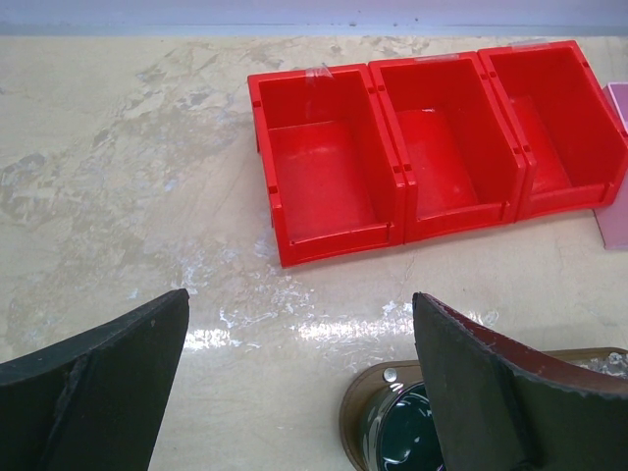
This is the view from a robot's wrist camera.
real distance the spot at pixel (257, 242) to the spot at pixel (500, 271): 0.26 meters
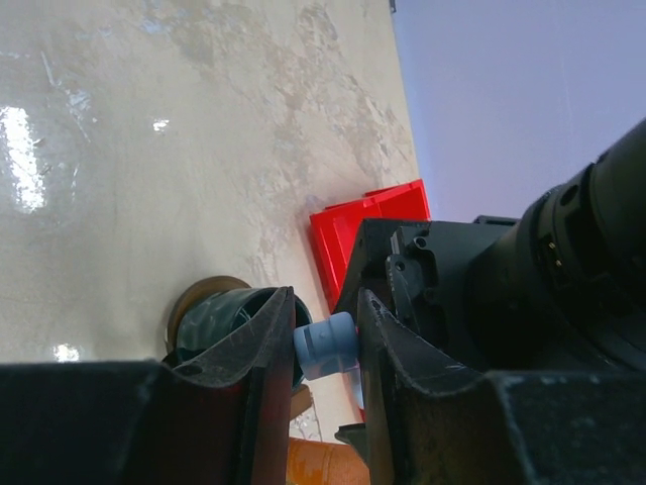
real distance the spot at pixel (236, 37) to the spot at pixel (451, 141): 0.41 meters
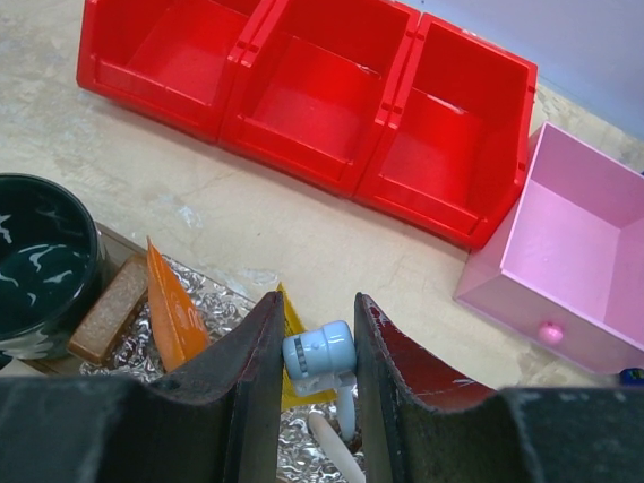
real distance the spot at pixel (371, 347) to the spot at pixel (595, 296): 0.41 meters
